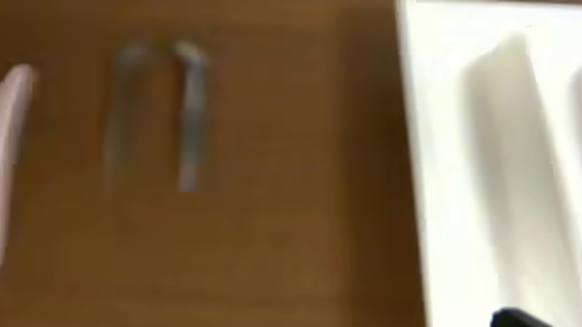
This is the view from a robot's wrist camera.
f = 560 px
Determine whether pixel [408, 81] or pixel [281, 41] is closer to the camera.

pixel [408, 81]

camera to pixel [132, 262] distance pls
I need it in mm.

373

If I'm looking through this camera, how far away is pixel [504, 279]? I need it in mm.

390

